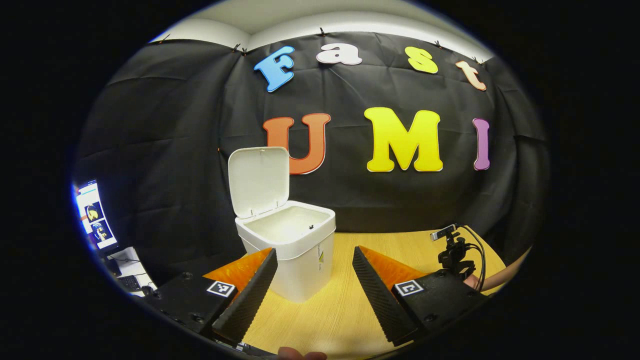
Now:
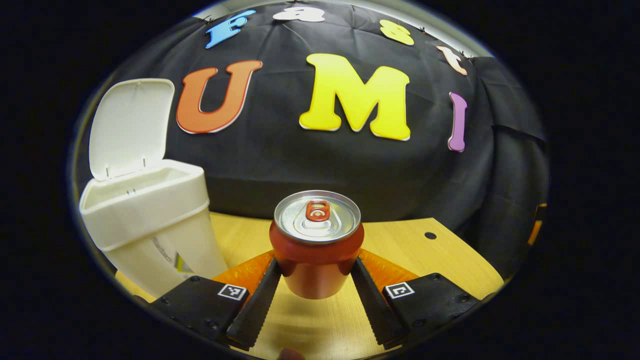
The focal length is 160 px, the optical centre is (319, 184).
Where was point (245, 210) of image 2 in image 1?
hidden
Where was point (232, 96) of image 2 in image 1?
[315, 146]
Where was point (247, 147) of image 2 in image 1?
[332, 185]
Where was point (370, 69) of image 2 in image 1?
[410, 116]
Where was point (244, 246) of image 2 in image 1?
[336, 251]
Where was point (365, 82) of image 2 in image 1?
[407, 130]
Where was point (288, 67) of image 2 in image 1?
[352, 121]
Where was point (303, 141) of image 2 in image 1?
[370, 179]
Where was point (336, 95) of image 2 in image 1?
[389, 144]
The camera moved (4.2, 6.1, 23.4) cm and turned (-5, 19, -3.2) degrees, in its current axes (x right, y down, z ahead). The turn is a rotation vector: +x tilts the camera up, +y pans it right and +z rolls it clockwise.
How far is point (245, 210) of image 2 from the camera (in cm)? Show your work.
Same point in image 1: hidden, so can't triangulate
Depth by eye ~ 49.7 cm
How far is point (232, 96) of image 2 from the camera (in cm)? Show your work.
Same point in image 1: (315, 146)
Lens distortion: too large to triangulate
Depth by eye ~ 36.1 cm
